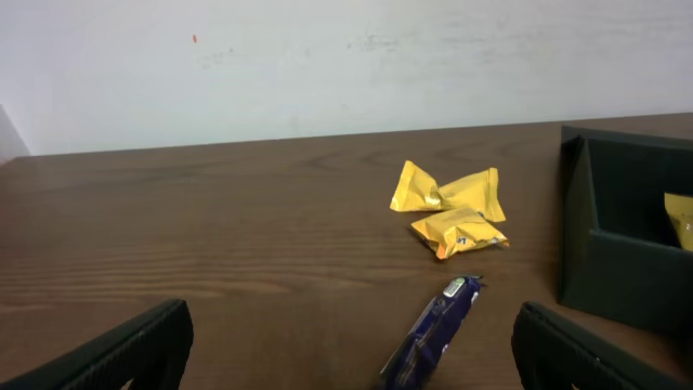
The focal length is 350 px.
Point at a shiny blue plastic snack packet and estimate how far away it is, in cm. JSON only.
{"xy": [413, 363], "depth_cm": 21.6}
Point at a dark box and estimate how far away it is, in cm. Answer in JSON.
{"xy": [626, 264], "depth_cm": 23.8}
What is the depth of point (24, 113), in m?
0.574
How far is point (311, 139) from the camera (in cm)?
59.6
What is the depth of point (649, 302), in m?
0.246
